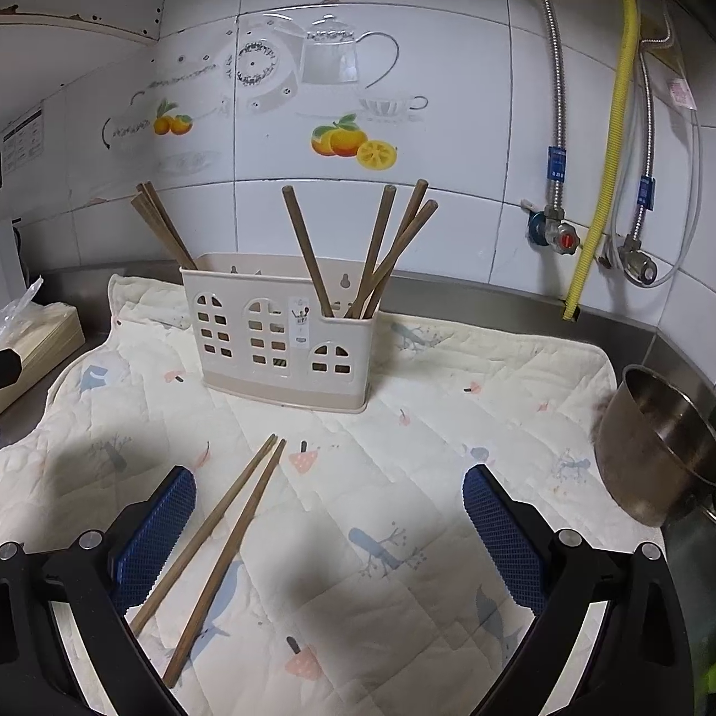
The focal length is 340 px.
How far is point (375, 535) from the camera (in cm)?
23.6
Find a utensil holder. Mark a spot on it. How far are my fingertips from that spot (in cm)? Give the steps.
Where the fingertips would meet: at (329, 467), depth ≈ 12.9 cm
Utensil holder: at (265, 341), depth ≈ 32.1 cm
Ahead = object depth − fingertip depth = 32.1 − 12.9 = 19.2 cm
Right of the fingertips ≈ -6.0 cm
Down from the fingertips ≈ -6.8 cm
Straight-line distance = √(ahead² + right² + down²) = √(19.2² + (-6.0)² + (-6.8)²) = 21.2 cm
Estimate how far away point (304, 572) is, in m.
0.209
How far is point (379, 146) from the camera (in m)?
0.320
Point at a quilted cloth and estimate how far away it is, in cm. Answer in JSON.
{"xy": [362, 597], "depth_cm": 19.3}
